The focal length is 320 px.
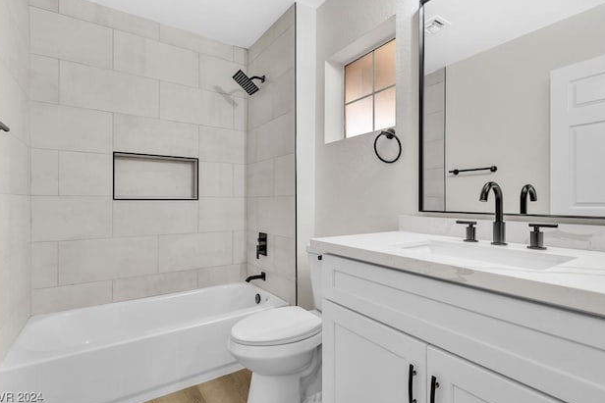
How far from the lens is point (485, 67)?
1306 mm

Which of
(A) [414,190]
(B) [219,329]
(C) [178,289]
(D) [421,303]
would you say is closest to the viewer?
(D) [421,303]

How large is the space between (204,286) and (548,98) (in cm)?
249

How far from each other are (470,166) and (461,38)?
0.57 meters

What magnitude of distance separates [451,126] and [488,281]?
907 mm

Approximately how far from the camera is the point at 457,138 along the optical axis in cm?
140

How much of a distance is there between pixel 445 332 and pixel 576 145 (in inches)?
30.5

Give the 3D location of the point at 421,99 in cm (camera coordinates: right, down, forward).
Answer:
(57, -49, 152)

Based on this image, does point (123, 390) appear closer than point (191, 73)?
Yes

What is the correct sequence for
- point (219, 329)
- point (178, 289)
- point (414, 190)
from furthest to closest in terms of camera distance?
point (178, 289) → point (219, 329) → point (414, 190)

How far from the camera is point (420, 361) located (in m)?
0.88

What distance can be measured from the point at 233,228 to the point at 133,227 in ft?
2.56

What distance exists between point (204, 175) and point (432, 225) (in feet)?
6.06

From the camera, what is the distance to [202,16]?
233cm

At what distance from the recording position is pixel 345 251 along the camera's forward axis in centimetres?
111

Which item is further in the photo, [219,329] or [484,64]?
[219,329]

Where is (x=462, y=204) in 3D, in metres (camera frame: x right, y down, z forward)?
(0.69, 0.01, 1.37)

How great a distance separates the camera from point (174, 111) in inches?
98.1

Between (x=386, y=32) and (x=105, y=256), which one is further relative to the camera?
(x=105, y=256)

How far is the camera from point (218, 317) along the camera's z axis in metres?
1.99

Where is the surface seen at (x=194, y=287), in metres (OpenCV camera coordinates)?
(-0.87, 0.70, 2.59)

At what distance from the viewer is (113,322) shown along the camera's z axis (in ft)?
7.27

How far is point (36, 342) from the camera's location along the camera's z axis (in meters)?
1.87
